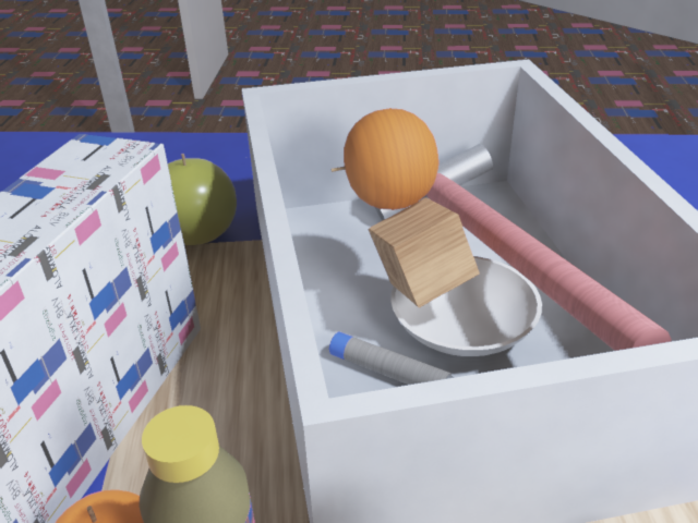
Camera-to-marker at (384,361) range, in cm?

Roughly 48cm.

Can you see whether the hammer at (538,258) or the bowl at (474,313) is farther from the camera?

The more distant is the bowl.

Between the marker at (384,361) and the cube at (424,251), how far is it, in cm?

Close to 8cm.

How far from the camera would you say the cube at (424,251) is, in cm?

Roughly 48cm from the viewpoint.

